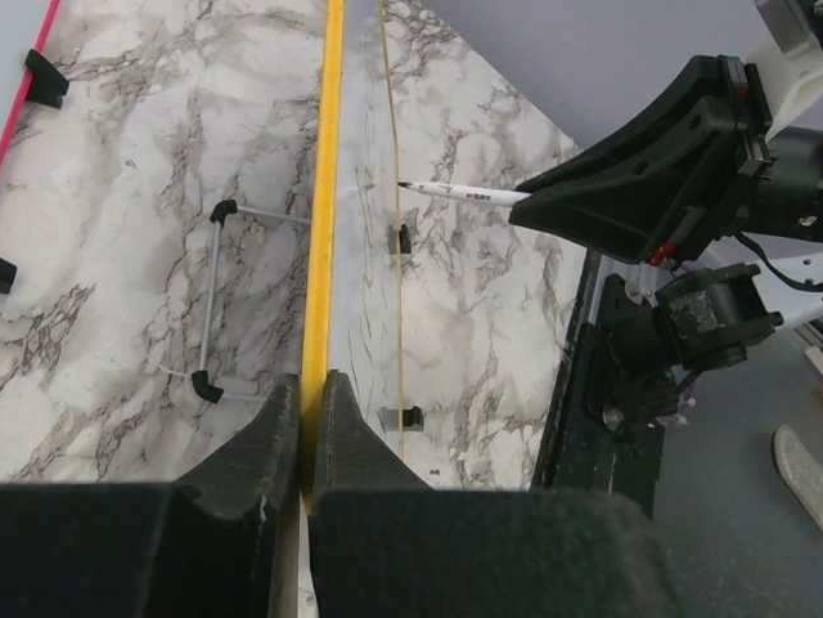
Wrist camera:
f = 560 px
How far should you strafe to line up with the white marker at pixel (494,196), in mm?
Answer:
right: 104 mm
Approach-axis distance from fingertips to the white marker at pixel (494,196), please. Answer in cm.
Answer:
about 20.0 cm
